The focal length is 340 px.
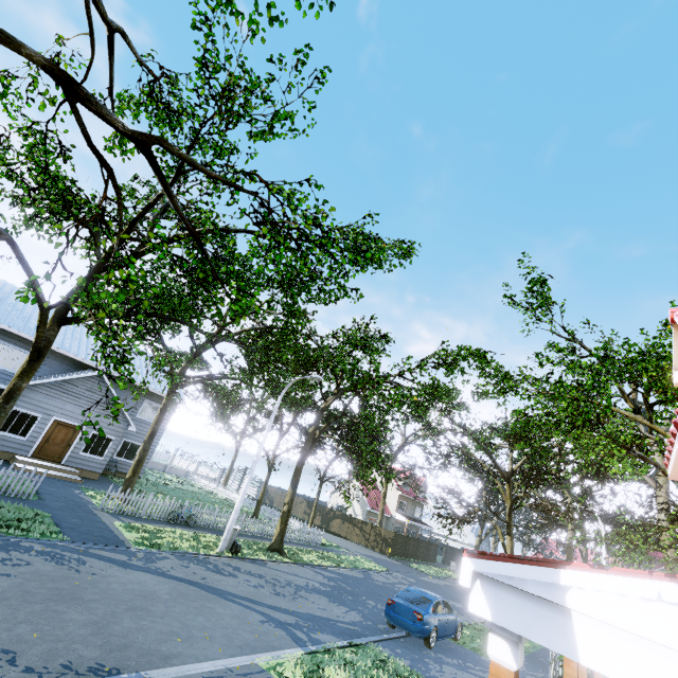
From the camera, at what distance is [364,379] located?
15.2 m

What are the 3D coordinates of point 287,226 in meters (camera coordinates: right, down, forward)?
(-1.12, -2.46, 7.38)

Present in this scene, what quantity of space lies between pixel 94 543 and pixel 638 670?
576 inches

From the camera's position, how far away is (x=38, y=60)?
407cm

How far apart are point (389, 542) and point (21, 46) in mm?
39286

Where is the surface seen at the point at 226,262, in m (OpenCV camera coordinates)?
(-2.26, -1.54, 6.80)

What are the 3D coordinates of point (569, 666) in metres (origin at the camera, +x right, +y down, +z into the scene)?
(2.66, 3.79, 3.92)

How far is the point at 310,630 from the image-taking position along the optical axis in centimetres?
1023

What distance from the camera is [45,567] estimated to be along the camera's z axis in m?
8.62

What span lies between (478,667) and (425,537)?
4664 cm

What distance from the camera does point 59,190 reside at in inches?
469

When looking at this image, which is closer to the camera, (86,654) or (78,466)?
(86,654)

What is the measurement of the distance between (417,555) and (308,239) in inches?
1602

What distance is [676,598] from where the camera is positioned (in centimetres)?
164

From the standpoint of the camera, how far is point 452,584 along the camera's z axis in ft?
96.9

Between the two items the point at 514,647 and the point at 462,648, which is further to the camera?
the point at 462,648

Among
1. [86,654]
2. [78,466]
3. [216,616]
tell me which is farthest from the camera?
[78,466]

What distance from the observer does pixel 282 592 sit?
12680 mm

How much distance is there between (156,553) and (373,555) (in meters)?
23.7

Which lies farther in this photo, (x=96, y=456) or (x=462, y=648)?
(x=96, y=456)

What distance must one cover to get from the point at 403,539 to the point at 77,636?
113ft

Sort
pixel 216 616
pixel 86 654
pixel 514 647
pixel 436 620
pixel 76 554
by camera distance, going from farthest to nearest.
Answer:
pixel 436 620 > pixel 76 554 > pixel 216 616 > pixel 86 654 > pixel 514 647

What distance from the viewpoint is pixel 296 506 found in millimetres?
42562
